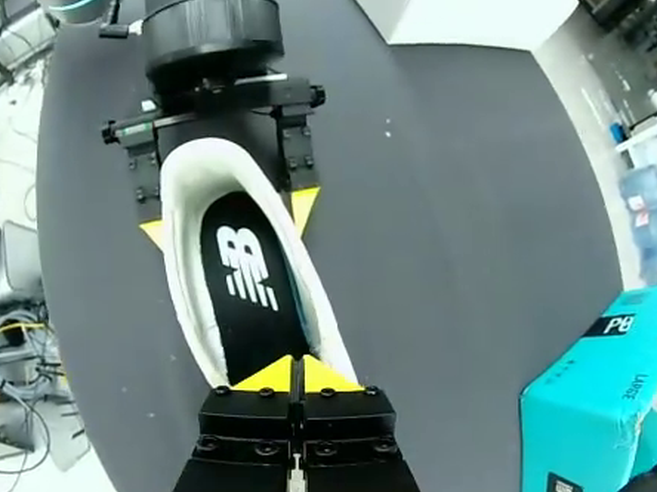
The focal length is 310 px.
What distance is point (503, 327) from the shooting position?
26.7 cm

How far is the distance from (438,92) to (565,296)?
277 mm

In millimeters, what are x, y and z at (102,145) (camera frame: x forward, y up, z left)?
(227, 96, 209)

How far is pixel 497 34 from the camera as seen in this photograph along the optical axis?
1.018ft

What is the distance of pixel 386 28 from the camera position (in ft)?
0.941

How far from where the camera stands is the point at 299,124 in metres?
0.198

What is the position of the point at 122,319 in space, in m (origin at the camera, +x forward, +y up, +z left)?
(0.208, -0.060, 0.165)

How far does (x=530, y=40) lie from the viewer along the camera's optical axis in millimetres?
329

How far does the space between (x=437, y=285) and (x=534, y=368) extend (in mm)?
165

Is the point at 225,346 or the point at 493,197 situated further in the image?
the point at 493,197

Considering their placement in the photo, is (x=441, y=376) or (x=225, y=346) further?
(x=441, y=376)

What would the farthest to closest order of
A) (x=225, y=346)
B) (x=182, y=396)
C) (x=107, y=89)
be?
1. (x=107, y=89)
2. (x=182, y=396)
3. (x=225, y=346)

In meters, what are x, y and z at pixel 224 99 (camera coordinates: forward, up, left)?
(0.168, 0.090, 0.062)

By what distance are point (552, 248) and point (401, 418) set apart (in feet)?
0.822

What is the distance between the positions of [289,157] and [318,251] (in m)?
0.079

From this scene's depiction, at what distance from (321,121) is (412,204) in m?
0.109

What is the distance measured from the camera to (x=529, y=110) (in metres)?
0.328

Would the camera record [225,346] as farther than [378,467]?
Yes

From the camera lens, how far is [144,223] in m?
0.175

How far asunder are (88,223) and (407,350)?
29.6 centimetres

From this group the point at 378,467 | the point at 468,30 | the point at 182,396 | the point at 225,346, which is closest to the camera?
the point at 378,467

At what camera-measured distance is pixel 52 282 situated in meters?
0.198

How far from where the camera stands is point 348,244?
0.251 metres
